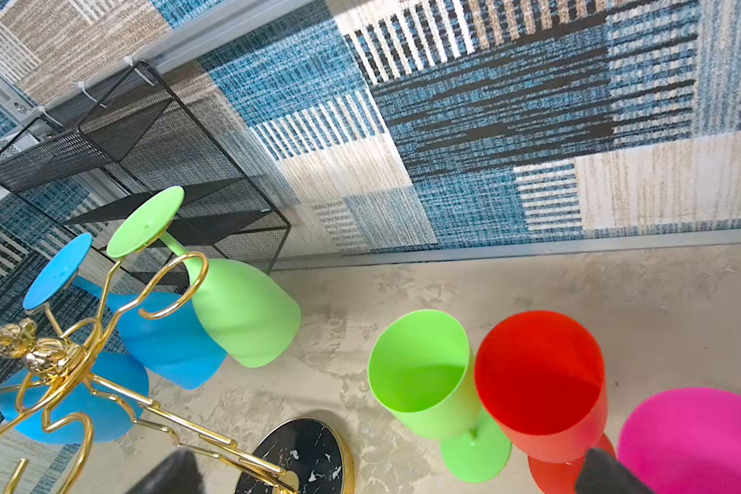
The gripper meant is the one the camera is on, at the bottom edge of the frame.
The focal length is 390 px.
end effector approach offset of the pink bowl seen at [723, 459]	9.1 centimetres
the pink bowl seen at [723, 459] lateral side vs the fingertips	Right
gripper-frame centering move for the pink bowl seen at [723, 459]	Right 19.7 centimetres, then down 11.7 centimetres
